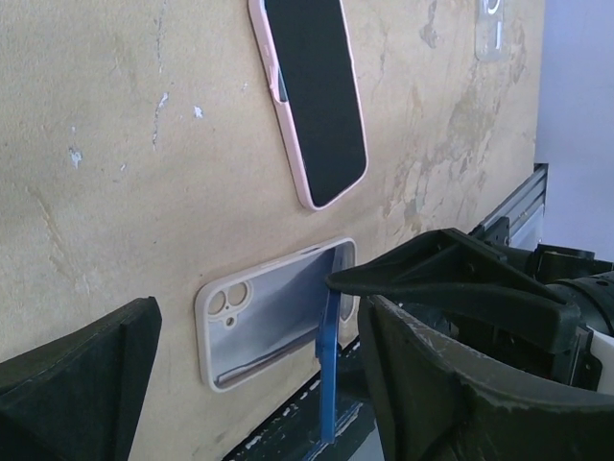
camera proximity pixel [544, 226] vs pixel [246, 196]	pixel [246, 196]
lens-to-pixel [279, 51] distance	248 mm
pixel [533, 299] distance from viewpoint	188 mm
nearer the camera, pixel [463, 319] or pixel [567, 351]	pixel [567, 351]
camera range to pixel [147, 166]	209 mm
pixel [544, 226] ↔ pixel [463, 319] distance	637 mm
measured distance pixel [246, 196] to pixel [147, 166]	70 mm
